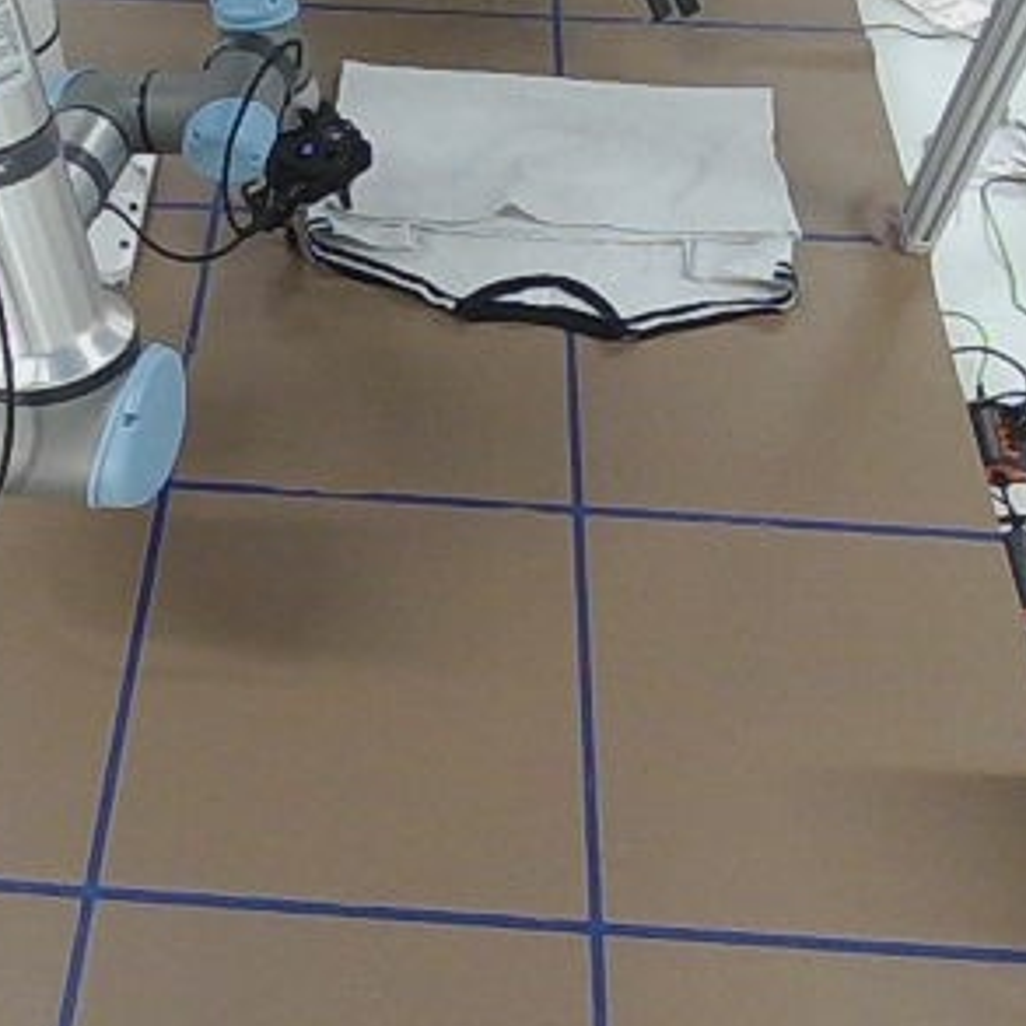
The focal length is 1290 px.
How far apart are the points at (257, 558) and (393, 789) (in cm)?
26.0
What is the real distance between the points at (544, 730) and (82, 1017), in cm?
43.8
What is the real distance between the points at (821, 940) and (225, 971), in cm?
46.1
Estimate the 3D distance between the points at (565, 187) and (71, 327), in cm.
83.5
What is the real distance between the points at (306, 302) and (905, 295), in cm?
65.0
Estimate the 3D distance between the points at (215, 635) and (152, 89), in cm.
49.1
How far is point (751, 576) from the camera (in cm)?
119.4
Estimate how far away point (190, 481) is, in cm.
125.7
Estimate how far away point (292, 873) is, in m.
1.029
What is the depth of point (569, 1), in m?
1.722
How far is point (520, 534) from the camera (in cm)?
122.4
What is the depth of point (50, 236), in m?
0.798
